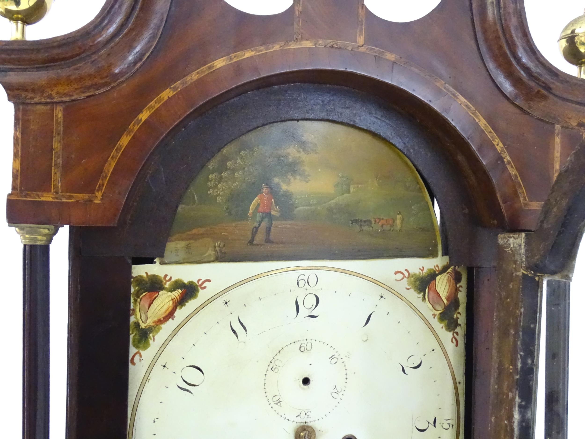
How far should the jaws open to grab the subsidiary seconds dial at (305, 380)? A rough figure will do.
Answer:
8 centimeters
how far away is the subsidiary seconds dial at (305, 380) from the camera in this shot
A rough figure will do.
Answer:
77 centimeters
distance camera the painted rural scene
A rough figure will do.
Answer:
76 centimeters
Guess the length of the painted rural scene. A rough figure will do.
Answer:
24 centimeters
